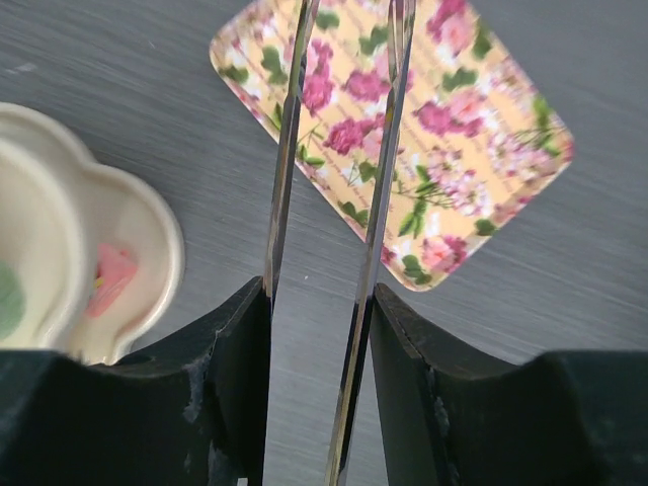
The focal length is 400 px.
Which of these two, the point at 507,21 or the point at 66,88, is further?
the point at 507,21

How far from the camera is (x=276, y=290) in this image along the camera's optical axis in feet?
1.20

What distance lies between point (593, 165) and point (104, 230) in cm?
46.9

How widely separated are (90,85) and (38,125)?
5.5cm

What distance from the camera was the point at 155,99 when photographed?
35.1 cm

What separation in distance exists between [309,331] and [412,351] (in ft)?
0.98

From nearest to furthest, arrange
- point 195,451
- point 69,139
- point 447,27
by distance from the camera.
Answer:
point 195,451, point 69,139, point 447,27

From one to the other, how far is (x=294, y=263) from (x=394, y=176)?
4.84 inches

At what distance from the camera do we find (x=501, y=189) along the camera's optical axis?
1.245 ft

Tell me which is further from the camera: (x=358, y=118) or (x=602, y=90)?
(x=602, y=90)

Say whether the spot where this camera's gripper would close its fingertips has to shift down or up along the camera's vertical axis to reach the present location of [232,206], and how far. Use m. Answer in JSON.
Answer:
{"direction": "up", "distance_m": 0.051}

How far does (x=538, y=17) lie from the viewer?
378mm

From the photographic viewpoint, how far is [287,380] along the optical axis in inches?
14.67

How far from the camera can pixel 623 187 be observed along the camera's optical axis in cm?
39.5

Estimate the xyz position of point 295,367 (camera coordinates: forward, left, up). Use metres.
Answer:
(0.373, 0.029, -0.117)

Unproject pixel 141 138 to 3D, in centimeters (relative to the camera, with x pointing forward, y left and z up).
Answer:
(35.2, 16.4, 9.3)

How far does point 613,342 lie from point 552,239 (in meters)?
0.13

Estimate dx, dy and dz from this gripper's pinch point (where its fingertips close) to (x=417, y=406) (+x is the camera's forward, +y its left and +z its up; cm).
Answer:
(-8.0, -1.9, -1.1)

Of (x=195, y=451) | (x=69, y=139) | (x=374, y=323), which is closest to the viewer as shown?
(x=195, y=451)

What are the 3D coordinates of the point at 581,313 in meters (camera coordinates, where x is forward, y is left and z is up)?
(0.396, -0.259, -0.071)

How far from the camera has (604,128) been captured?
0.39 metres

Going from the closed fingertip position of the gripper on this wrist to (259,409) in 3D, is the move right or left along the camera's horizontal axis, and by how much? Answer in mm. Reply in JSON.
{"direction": "left", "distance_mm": 18}

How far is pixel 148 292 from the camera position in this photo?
0.35 m

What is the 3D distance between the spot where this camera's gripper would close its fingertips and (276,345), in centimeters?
23.8

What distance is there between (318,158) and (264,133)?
5.4 cm

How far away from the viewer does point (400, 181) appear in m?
0.37
